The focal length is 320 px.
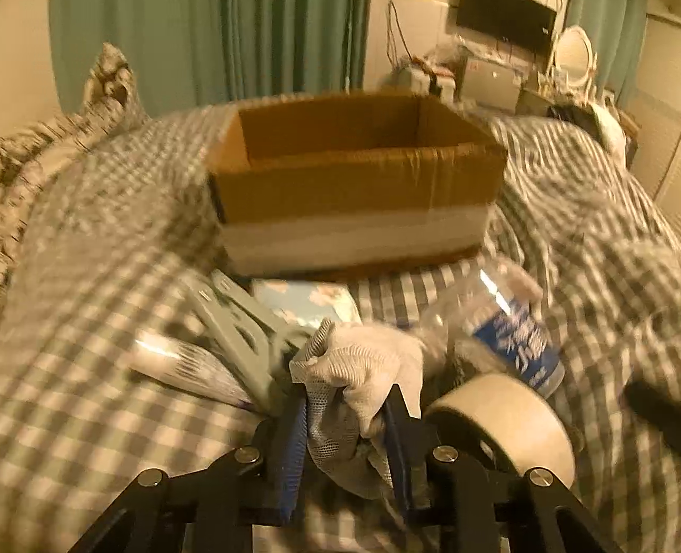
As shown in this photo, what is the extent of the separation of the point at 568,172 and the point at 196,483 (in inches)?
21.54

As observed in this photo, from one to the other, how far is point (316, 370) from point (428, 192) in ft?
0.464

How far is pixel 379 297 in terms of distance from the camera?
0.248 meters

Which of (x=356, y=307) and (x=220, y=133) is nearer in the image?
(x=356, y=307)

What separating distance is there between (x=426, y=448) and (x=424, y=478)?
1.2 cm

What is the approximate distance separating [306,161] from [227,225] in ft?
0.236

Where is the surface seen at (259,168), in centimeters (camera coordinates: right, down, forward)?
(-5.0, -6.9, 19.2)

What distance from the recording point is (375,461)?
10.4 centimetres

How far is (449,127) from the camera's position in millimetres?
279

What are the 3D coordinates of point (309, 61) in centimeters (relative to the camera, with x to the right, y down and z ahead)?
(-21.1, -146.2, 183.9)

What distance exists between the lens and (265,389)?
0.515ft

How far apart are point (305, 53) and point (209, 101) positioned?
1076mm

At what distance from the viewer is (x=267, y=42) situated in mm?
1441

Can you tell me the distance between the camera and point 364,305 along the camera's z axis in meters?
0.244

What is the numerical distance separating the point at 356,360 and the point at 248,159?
1.023ft

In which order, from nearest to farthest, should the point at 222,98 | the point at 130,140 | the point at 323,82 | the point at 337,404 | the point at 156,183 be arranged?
the point at 337,404, the point at 156,183, the point at 130,140, the point at 222,98, the point at 323,82

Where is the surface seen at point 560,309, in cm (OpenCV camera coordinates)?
(17.7, 2.2, 21.7)

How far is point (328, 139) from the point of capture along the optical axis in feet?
1.157

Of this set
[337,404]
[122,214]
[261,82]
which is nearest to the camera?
[337,404]

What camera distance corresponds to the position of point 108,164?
339mm

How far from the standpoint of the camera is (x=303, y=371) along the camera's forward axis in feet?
0.382

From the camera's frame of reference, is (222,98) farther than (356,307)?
Yes

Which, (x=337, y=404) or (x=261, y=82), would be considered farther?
(x=261, y=82)
